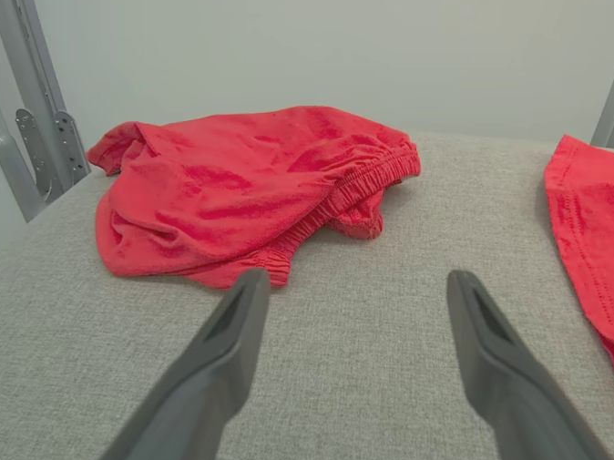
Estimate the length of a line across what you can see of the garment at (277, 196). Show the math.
Real size ~ 19.4 cm
Opposite edges: (97, 213), (385, 187)
Apparent size = sqrt((385 - 97)**2 + (213 - 187)**2) = 289 px
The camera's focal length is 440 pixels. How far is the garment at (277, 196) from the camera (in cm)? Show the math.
Depth = focal length * real size / apparent size = 440 * 19.4 / 289 = 29.5 cm
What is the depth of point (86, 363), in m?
0.220
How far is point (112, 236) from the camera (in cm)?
27.9
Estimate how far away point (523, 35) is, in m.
0.691
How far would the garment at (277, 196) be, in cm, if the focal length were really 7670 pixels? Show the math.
Depth = focal length * real size / apparent size = 7670 * 19.4 / 289 = 514.9 cm
